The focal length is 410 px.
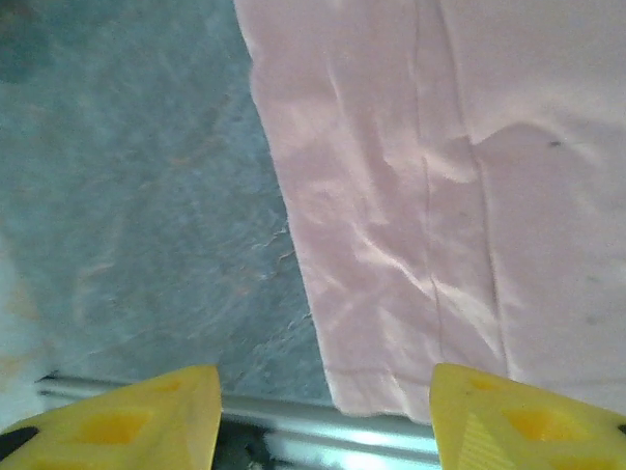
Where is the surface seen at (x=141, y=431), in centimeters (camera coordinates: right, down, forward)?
(-2.7, 3.1, 6.5)

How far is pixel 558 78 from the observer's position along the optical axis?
15.6cm

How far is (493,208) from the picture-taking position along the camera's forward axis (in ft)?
0.602

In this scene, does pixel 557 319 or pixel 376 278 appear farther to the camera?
pixel 376 278

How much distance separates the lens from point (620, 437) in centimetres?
6.0

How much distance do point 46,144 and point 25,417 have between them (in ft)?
1.313

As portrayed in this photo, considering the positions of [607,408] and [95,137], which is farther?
[95,137]

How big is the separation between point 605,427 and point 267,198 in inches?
8.28

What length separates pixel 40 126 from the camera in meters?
0.363

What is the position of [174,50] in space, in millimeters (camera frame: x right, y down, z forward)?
(-87, -117, 255)

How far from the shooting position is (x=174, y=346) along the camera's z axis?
35.7cm

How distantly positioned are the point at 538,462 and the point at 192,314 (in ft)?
1.001

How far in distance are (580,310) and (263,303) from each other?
187 millimetres

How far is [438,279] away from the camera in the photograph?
0.208 m

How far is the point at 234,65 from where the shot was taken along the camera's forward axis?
235 millimetres

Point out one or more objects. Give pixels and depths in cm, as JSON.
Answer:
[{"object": "metal rail", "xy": [288, 419], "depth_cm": 30.5}]

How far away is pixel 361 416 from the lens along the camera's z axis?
266 millimetres

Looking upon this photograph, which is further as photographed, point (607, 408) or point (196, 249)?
point (196, 249)
